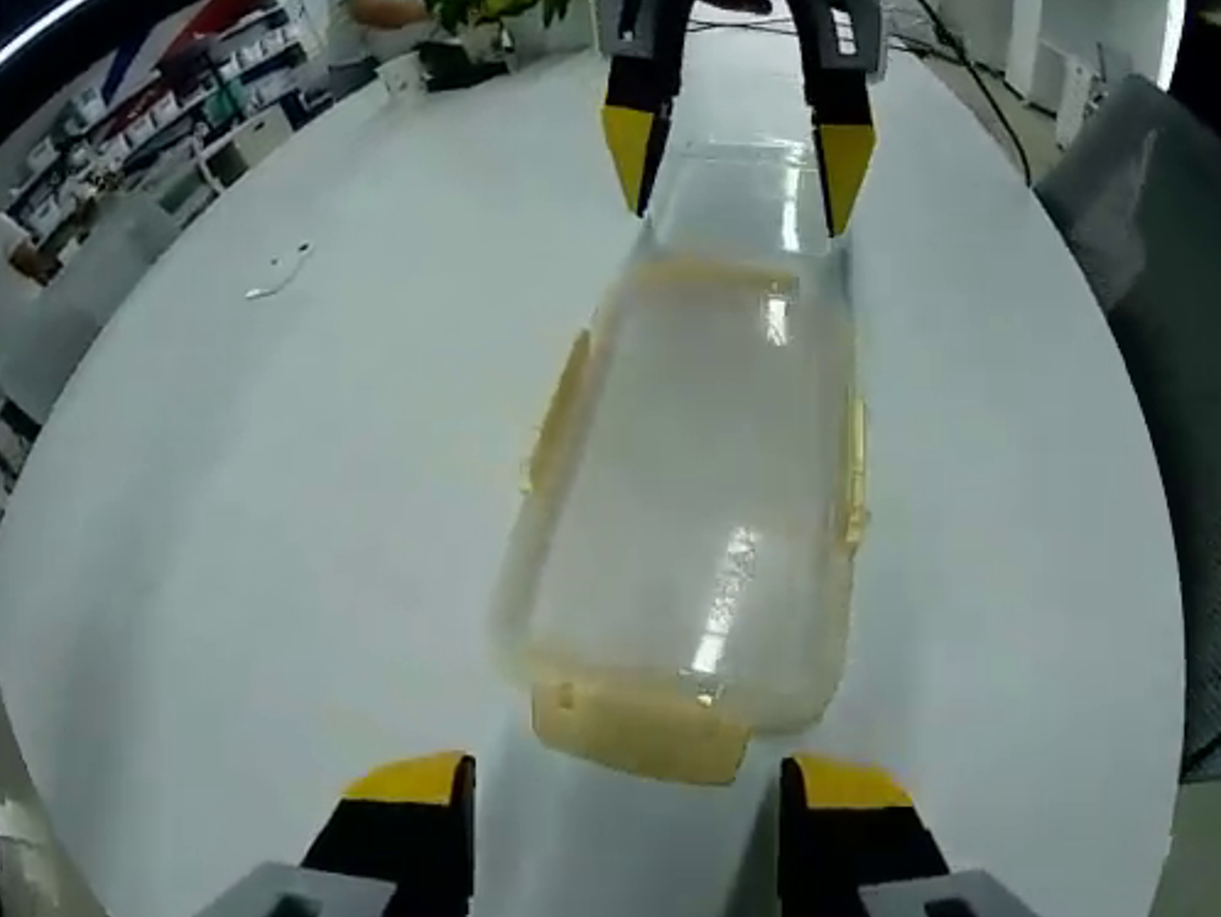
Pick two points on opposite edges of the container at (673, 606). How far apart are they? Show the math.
Real span: about 12.0 cm
Edge pixels: (540, 433), (863, 482)
Apparent span = sqrt((863 - 540)^2 + (482 - 433)^2) = 327 px
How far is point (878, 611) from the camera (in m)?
0.150
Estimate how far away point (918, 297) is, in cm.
20.8
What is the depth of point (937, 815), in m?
0.118
